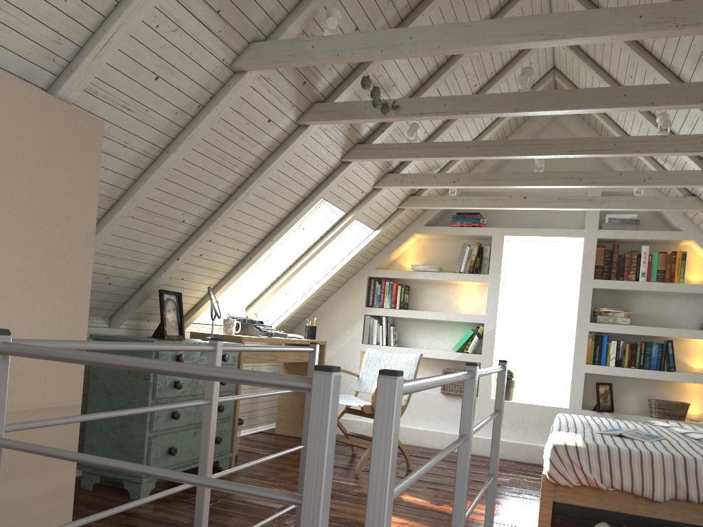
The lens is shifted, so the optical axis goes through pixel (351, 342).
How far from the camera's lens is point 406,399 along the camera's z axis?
4.02m

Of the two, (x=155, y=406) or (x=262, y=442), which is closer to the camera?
(x=155, y=406)

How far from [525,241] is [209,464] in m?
3.83

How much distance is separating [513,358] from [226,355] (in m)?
2.74

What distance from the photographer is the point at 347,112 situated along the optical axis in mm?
2831

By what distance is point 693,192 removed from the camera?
393 cm

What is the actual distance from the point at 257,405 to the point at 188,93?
3066 mm

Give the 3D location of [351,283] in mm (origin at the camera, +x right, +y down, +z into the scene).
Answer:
(3, -512, 5303)

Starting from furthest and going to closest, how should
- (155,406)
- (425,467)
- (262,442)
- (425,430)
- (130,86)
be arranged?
(425,430), (262,442), (130,86), (155,406), (425,467)

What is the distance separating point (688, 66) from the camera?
278 centimetres

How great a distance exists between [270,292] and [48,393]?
2462 millimetres

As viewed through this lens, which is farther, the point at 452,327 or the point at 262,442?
the point at 452,327

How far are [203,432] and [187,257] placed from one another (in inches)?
63.1

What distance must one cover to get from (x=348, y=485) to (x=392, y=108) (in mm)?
2048

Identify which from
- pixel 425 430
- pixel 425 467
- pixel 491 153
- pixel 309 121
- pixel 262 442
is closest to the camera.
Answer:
pixel 425 467

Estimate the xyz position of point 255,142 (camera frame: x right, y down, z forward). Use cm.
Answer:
(-45, -95, 286)

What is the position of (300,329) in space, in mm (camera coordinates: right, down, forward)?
(-463, -117, 5463)

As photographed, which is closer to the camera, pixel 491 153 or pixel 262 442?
pixel 491 153

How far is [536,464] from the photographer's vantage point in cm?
462

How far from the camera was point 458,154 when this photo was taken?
3251 mm

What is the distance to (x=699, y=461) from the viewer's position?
273 centimetres

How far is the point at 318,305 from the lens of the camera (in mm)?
5361

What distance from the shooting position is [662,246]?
4644 millimetres
